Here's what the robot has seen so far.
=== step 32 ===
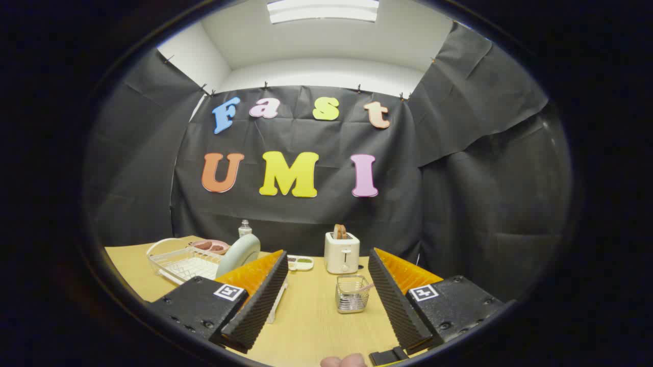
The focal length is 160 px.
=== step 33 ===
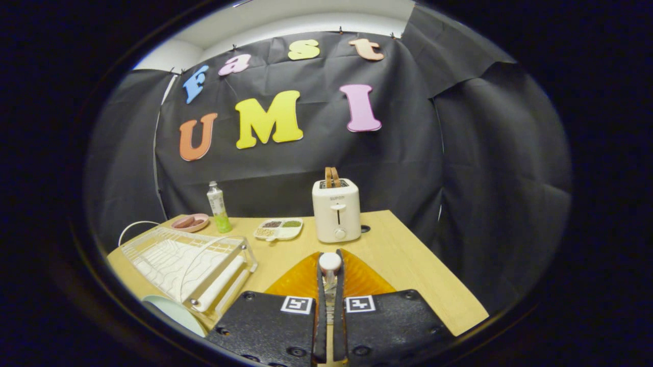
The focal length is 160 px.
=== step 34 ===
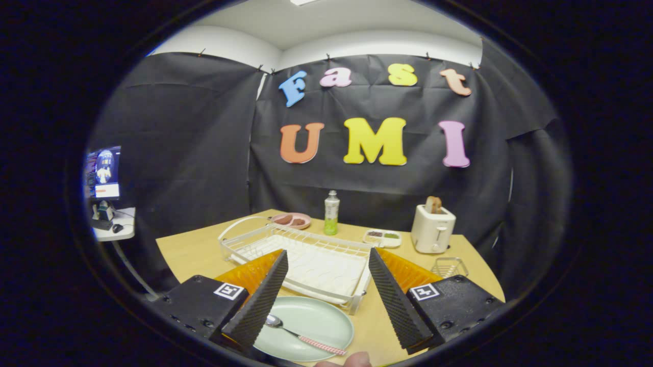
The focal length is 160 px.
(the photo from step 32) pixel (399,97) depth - 115.2 centimetres
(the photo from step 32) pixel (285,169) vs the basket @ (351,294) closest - The basket @ (351,294)
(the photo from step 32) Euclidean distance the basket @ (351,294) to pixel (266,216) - 73.2 centimetres
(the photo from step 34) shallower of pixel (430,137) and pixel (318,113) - Pixel (430,137)
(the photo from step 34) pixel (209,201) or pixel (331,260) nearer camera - Pixel (331,260)
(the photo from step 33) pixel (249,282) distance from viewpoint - 24.4 centimetres
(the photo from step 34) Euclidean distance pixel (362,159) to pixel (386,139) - 19.2 centimetres
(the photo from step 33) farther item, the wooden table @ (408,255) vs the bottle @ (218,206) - The bottle
